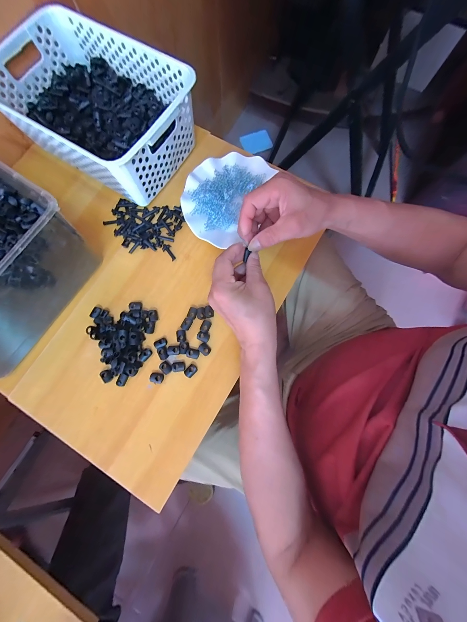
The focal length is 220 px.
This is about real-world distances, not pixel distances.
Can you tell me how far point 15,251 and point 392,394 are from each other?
17.59 inches

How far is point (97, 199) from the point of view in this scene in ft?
1.398

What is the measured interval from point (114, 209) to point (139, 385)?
328 mm

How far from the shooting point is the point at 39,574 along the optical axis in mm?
313

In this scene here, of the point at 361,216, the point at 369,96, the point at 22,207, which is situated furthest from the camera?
the point at 369,96

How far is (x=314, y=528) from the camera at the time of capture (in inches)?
8.99

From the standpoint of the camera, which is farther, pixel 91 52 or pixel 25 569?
pixel 91 52

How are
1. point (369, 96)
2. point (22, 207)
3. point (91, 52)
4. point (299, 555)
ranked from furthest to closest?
point (369, 96)
point (91, 52)
point (22, 207)
point (299, 555)

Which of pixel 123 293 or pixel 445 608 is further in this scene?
pixel 123 293

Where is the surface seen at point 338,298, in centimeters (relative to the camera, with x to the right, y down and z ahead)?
(19.9, -2.3, 41.8)

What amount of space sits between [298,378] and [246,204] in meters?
0.293

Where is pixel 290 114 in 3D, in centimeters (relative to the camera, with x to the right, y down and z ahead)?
(28.1, -96.3, 108.5)

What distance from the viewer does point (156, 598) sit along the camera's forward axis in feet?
2.426

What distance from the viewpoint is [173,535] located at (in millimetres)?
948

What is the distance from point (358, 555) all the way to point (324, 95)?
1.510m

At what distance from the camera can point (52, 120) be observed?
392mm

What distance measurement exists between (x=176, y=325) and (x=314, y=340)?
0.849 feet

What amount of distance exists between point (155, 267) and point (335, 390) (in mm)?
344

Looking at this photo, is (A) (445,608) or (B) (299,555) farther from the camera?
(B) (299,555)

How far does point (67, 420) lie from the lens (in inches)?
13.53

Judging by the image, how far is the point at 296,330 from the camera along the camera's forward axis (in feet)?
1.540

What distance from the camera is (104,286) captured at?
1.279 ft

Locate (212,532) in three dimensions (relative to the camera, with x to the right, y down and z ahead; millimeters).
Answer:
(-103, 1068, 1070)
